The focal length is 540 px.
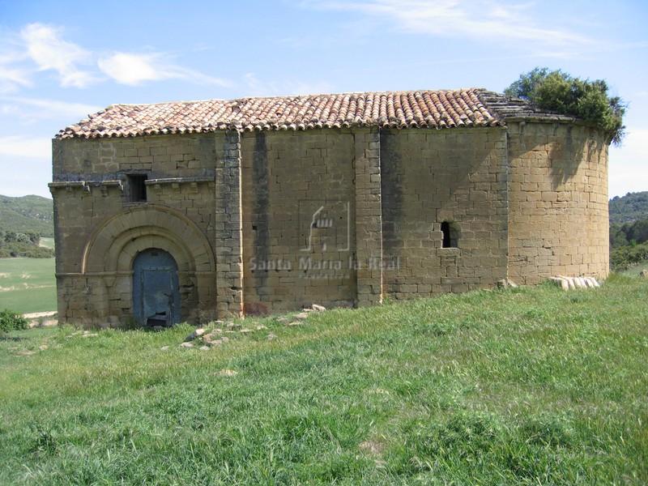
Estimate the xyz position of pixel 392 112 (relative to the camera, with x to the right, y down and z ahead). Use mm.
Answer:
(1718, -3262, 13672)

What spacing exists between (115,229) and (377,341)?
8446 millimetres

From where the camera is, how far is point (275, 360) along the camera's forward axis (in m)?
8.01

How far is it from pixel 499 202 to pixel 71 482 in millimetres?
11019

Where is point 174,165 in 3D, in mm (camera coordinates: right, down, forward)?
(-3789, -1961, 13812)

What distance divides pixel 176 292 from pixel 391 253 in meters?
5.63

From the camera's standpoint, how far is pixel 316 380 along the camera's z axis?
20.8 feet

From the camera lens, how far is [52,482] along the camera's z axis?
13.8 ft

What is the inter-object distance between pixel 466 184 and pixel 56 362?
382 inches

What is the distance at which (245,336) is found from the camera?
1100cm

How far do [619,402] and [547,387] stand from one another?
0.70 meters

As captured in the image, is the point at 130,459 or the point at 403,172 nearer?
the point at 130,459

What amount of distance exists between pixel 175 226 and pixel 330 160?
4262mm

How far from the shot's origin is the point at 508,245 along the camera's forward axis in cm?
1297

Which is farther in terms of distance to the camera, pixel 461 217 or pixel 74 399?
pixel 461 217

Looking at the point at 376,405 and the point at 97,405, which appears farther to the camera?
the point at 97,405

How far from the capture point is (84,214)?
1407 cm

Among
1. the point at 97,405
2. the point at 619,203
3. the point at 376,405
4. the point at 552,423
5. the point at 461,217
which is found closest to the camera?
the point at 552,423

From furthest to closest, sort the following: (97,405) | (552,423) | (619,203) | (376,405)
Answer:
(619,203), (97,405), (376,405), (552,423)

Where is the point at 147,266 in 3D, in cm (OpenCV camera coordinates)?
(-463, 60, 1426)

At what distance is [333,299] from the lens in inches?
522

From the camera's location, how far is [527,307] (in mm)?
9789

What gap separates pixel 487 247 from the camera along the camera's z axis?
12.9 metres
